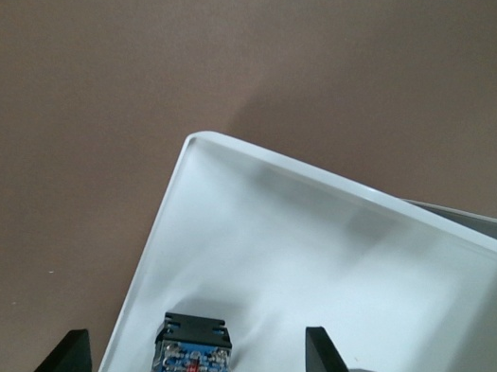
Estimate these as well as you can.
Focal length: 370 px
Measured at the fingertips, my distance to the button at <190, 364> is 0.016 m.
